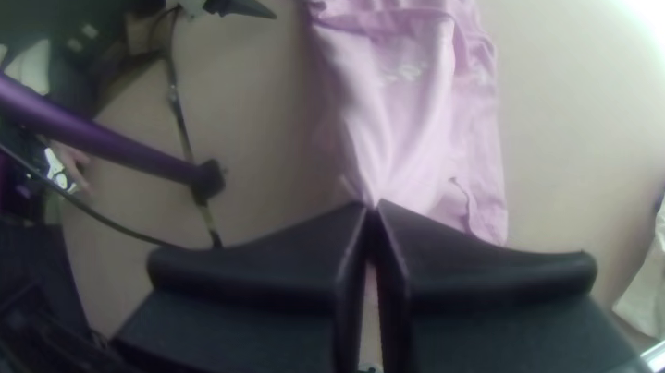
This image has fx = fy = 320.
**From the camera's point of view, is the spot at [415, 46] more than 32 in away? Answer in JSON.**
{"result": false}

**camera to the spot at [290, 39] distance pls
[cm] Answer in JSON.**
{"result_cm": 41.2}

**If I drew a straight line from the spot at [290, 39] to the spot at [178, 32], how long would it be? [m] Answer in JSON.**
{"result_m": 0.238}

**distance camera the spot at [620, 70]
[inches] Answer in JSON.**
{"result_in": 11.3}

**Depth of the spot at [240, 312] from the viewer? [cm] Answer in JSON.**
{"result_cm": 4.2}

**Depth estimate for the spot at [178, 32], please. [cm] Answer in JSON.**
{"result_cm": 47.5}

